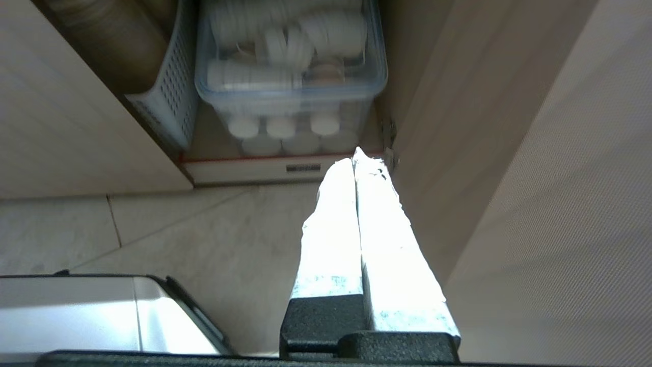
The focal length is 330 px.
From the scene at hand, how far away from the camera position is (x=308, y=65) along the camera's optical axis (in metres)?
0.581

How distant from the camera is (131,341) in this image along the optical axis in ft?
1.343

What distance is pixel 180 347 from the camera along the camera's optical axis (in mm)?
416

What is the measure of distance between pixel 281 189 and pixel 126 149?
33.6 cm

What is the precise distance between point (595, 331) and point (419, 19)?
393 millimetres

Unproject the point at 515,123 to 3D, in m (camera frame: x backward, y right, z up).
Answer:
(-0.268, 0.155, 0.053)

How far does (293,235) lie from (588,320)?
22.50 inches

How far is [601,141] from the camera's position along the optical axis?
0.644 feet

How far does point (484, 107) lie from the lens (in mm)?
307

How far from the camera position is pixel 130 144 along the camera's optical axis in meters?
0.525

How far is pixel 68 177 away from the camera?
0.617 metres

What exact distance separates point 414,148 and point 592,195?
30.3 centimetres

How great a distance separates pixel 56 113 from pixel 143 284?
0.260 metres

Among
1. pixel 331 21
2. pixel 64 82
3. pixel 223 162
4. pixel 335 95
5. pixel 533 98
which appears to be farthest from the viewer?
pixel 223 162

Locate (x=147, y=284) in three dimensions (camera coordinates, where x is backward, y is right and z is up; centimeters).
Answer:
(-43.2, -23.9, -12.9)

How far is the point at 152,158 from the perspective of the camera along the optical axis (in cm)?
57.3

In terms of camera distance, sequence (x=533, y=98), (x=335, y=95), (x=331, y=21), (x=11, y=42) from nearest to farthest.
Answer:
(x=533, y=98) < (x=11, y=42) < (x=335, y=95) < (x=331, y=21)

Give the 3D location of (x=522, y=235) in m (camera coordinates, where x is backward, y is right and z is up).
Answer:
(-0.281, 0.169, -0.042)

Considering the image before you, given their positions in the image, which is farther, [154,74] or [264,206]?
[264,206]

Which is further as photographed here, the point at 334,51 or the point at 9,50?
the point at 334,51

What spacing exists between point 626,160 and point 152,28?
642 millimetres

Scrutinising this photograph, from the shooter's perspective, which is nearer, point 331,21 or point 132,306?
point 132,306

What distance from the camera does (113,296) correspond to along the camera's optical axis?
422 mm
